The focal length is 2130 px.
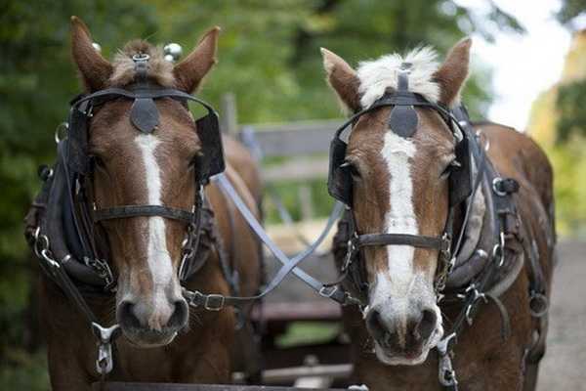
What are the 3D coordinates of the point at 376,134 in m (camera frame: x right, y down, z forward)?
(0.33, -0.24, 8.46)

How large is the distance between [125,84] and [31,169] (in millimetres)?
7935

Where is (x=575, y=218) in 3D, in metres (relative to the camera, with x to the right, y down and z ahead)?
(8.54, 0.69, 64.25)

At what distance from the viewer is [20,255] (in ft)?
62.2

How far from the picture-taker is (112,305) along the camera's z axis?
9.66 m

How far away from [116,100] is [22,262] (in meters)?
11.5

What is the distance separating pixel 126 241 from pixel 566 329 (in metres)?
14.7

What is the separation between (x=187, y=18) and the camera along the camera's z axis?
2211cm

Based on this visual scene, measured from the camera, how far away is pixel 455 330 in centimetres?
927

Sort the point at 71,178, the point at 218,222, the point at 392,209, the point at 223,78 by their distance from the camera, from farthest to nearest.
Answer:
1. the point at 223,78
2. the point at 218,222
3. the point at 71,178
4. the point at 392,209

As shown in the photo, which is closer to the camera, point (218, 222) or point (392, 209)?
point (392, 209)

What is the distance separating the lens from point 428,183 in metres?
8.20

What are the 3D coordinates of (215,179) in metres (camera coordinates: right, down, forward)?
(-0.43, -0.09, 11.87)

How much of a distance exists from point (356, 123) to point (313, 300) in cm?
715

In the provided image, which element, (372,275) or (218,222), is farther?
(218,222)

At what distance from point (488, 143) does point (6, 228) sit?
8.30 metres

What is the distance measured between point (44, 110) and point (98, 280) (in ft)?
26.6

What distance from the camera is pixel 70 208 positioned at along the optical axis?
9.75m

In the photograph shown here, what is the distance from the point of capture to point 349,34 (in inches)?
1316

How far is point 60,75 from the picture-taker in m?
18.0

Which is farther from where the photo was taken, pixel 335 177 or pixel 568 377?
pixel 568 377

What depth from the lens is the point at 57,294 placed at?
10000mm

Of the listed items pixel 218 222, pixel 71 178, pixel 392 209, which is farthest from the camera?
pixel 218 222
